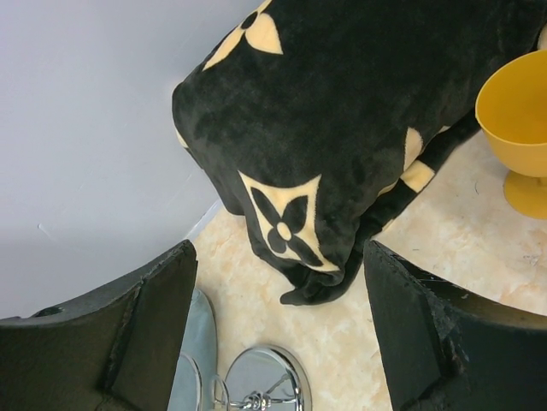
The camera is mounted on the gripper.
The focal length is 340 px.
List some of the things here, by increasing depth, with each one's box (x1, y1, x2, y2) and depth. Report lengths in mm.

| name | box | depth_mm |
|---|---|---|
| yellow goblet | [475, 51, 547, 219] | 285 |
| black patterned blanket | [173, 0, 547, 305] | 362 |
| round metal mirror | [213, 346, 312, 411] | 467 |

